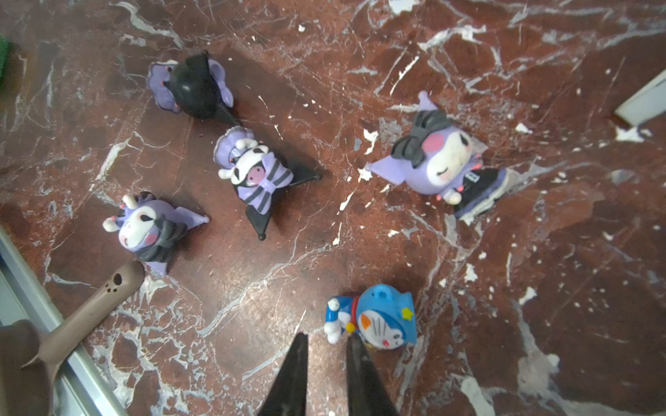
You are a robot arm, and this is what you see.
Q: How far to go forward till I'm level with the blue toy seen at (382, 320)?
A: 15 mm
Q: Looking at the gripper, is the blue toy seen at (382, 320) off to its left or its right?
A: right
